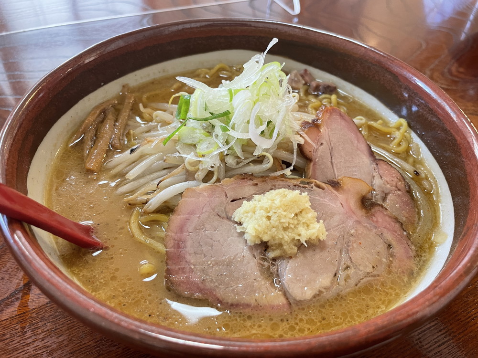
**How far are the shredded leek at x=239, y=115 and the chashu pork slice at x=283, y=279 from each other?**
approx 7.5 cm

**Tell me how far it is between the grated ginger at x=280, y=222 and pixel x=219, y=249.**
It's about 2.8 cm.

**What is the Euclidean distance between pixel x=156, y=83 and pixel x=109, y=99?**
The distance is about 3.1 cm.

